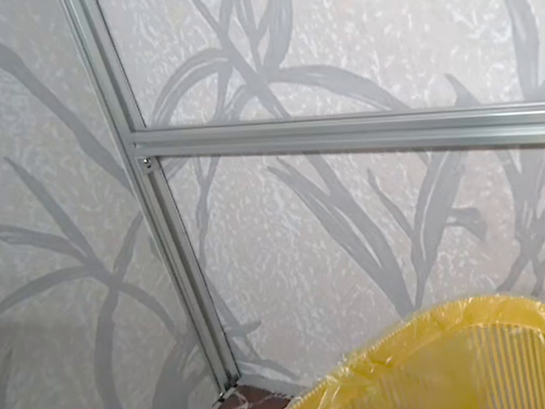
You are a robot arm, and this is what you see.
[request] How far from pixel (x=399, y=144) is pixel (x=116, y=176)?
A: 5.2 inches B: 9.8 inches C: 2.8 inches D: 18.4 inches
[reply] D
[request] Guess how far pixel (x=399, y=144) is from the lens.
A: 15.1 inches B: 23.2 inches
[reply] B
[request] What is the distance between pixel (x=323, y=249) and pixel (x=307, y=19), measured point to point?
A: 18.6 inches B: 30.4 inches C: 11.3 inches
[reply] C
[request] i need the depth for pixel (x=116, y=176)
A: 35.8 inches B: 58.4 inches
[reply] A
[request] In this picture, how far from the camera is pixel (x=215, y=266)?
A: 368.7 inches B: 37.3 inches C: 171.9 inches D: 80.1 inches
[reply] B
